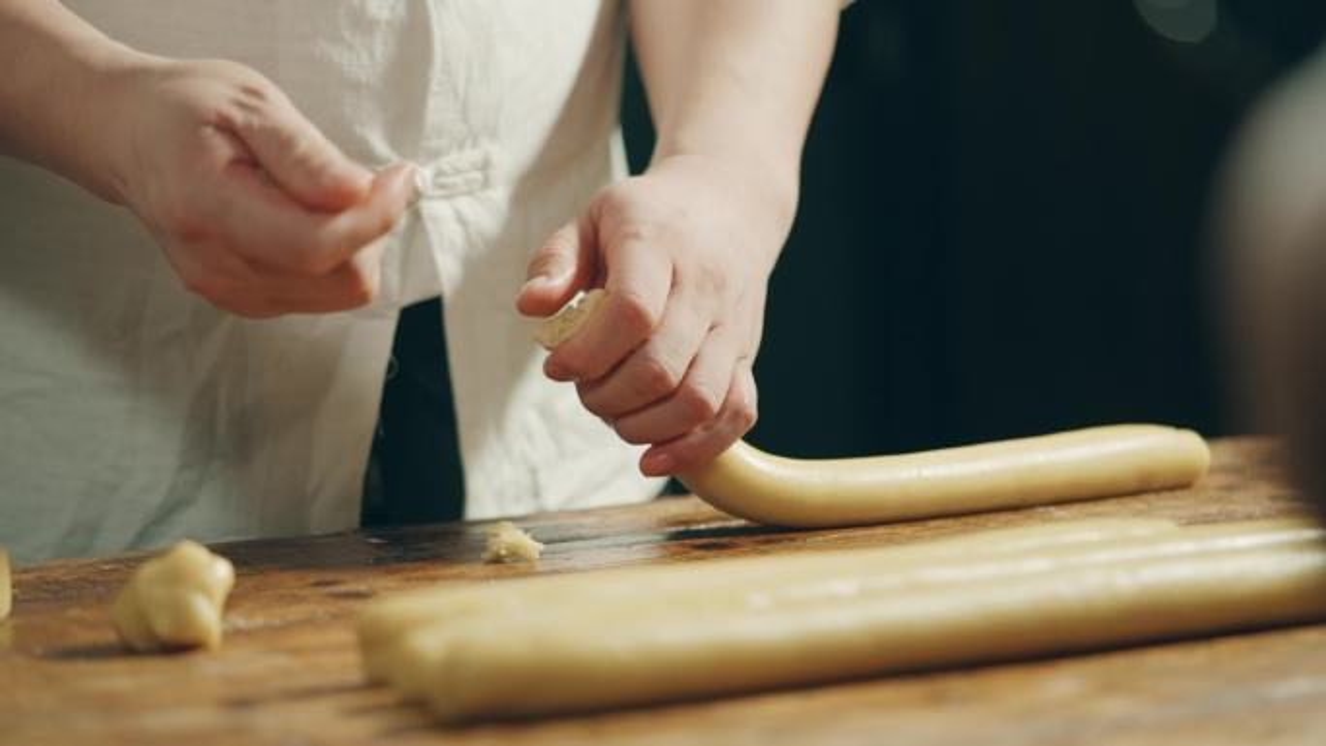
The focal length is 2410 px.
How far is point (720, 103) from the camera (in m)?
1.188
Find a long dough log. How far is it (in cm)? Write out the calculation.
Location: (708, 572)
Edge pixels: (359, 626), (1297, 526)
Size in pixels = sqrt((1297 - 359)^2 + (626 - 526)^2) = 943 px
True size: about 33.0 cm
Distance from the camera = focal length * true size / size in pixels = 2410 * 33.0 / 943 = 84.3 cm
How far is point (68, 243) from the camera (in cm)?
116.8
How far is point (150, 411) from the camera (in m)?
1.182
